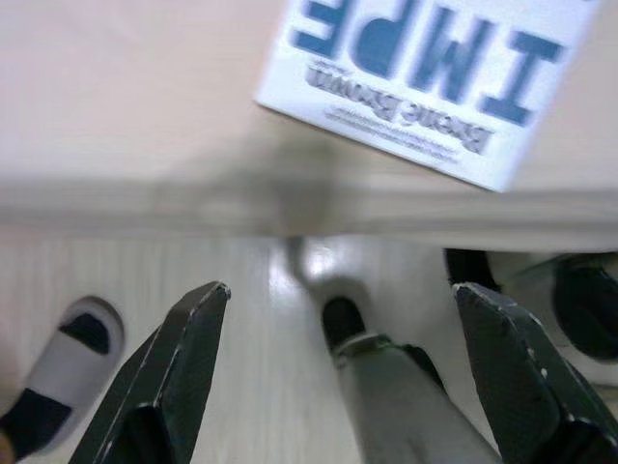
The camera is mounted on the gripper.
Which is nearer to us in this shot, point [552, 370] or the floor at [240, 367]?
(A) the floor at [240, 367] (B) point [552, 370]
B
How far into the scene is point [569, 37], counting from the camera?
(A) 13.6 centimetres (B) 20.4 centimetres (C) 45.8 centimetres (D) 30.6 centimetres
B
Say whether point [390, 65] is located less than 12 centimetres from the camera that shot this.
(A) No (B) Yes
A
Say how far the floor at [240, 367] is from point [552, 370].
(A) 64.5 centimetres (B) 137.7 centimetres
A
